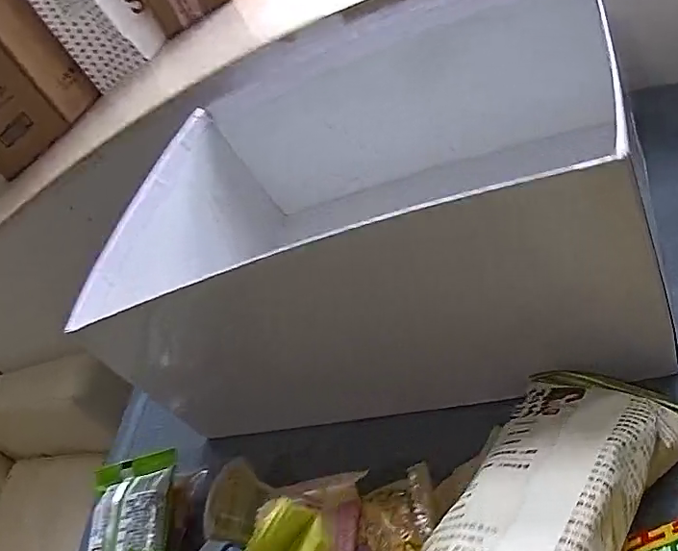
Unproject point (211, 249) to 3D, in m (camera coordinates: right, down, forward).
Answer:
(-0.092, -0.020, 0.418)

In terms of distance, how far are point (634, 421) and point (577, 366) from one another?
65mm

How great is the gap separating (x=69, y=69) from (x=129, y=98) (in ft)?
0.831

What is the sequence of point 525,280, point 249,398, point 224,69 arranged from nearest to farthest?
point 525,280 < point 249,398 < point 224,69

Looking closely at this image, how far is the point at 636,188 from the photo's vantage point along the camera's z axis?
0.579 feet

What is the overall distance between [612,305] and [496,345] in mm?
55

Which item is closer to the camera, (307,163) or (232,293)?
(232,293)

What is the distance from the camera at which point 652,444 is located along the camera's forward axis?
0.176 metres

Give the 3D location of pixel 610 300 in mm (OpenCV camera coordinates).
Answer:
(105, 8, 213)

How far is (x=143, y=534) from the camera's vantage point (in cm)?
30.4

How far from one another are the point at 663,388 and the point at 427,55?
0.260 metres

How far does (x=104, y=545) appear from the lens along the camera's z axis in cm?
31.4

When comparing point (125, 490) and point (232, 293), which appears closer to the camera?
point (232, 293)

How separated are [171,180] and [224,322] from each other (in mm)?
165

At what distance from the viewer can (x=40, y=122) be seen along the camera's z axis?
819 millimetres

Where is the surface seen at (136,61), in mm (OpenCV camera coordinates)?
(-310, -317, 799)

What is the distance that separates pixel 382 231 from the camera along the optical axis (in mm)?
218

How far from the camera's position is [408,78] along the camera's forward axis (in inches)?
15.38

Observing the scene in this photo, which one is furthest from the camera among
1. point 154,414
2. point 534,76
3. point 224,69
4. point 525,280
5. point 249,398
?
point 224,69

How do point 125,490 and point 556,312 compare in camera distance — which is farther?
point 125,490

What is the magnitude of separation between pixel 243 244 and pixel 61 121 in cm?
55.6

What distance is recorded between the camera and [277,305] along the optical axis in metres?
0.260

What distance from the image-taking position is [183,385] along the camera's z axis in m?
0.327
